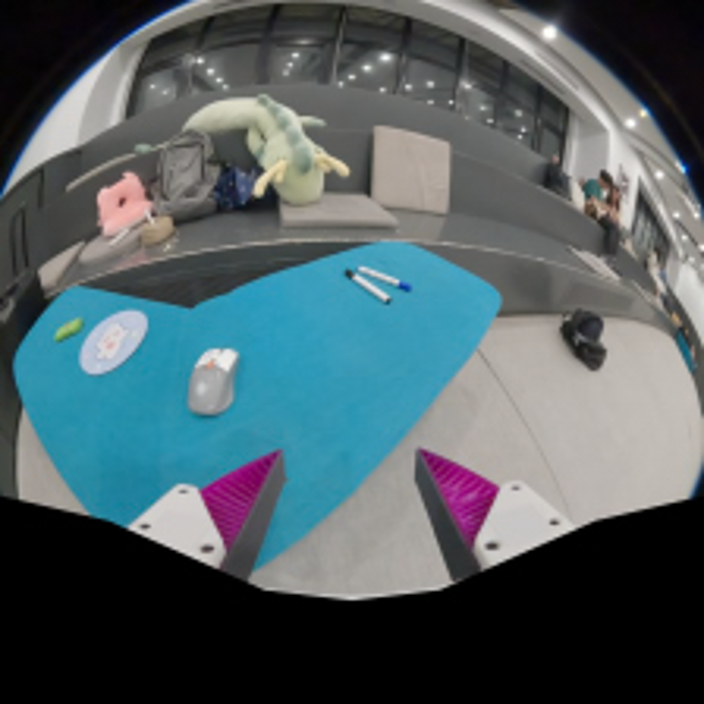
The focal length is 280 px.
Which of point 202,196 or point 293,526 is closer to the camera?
point 293,526

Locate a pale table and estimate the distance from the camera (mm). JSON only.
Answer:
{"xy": [551, 441], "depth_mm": 865}

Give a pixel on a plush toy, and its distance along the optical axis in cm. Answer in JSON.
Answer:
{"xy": [268, 143], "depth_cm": 85.8}

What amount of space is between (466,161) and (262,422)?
1.752 metres

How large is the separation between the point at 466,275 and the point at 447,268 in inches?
2.62

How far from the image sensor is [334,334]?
506 millimetres

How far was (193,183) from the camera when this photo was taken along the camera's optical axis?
33.90 inches

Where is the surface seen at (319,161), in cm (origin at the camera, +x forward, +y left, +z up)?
(87.3, 12.9, 73.0)

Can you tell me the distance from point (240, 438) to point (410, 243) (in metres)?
0.868

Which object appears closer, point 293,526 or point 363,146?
point 293,526

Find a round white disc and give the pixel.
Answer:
(111,344)

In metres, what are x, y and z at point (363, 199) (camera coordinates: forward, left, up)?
(1.199, -0.051, 0.738)

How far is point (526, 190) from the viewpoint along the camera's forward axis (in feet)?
4.841

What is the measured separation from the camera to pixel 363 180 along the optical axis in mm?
1250

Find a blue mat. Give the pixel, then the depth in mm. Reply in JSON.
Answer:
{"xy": [300, 378], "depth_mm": 421}

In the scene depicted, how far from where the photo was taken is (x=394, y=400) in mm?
416

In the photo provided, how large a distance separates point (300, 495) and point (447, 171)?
1.643m

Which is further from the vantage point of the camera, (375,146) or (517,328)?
(517,328)

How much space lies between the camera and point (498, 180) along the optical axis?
139.0 centimetres

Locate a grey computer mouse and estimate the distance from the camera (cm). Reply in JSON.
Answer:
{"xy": [215, 381], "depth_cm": 34.9}

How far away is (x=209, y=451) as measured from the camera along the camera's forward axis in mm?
309

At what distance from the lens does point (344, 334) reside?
510 mm
